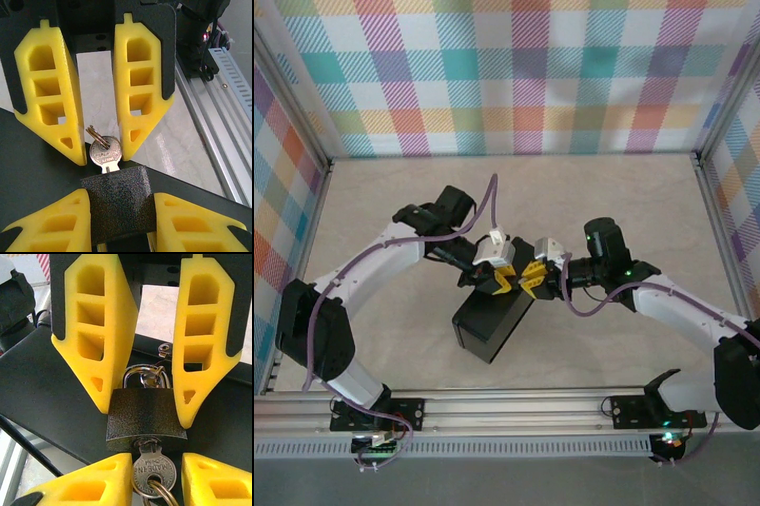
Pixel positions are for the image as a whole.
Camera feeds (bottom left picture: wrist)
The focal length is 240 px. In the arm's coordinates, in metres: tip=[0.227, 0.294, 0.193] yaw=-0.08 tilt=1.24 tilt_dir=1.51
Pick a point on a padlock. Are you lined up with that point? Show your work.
Padlock: pixel (145, 415)
Going straight down, the gripper lands at: (157, 467)
Offset right in the image ≈ -0.004 m
Offset up in the image ≈ 0.018 m
Image right, in the arm's axes = (cos(yaw), sin(yaw)) = (cos(-0.08), sin(-0.08)) = (0.997, -0.080)
Image up, in the arm's axes = (-sin(yaw), cos(yaw)) = (0.080, 0.997)
Move = offset right × image right + offset up × image up = -0.004 × (0.997, -0.080) + 0.018 × (0.080, 0.997) = (-0.003, 0.018) m
Target = tip + move = (0.227, 0.294) + (-0.003, 0.018) = (0.224, 0.312) m
Length of the move = √((-0.003)² + 0.018²) = 0.018 m
Lined up (within 0.02 m)? 0.018 < 0.02, so yes
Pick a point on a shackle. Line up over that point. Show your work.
Shackle: pixel (143, 375)
Going straight down, the gripper lands at: (157, 467)
Offset right in the image ≈ -0.007 m
Offset up in the image ≈ 0.049 m
Image right, in the arm's axes = (cos(yaw), sin(yaw)) = (cos(-0.08), sin(-0.08)) = (0.997, -0.080)
Image up, in the arm's axes = (-sin(yaw), cos(yaw)) = (0.080, 0.997)
Move = offset right × image right + offset up × image up = -0.007 × (0.997, -0.080) + 0.049 × (0.080, 0.997) = (-0.003, 0.049) m
Target = tip + move = (0.227, 0.294) + (-0.003, 0.049) = (0.224, 0.343) m
Length of the move = √((-0.003)² + 0.049²) = 0.049 m
Lined up before moving (within 0.02 m)? 0.049 ≥ 0.02, so no
